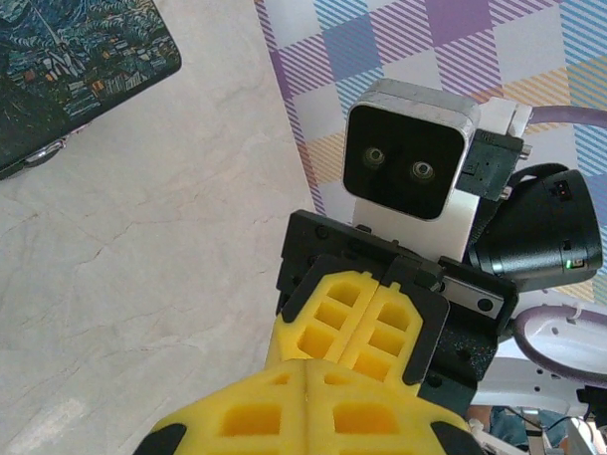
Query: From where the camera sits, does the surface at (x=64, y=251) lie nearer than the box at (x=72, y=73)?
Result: No
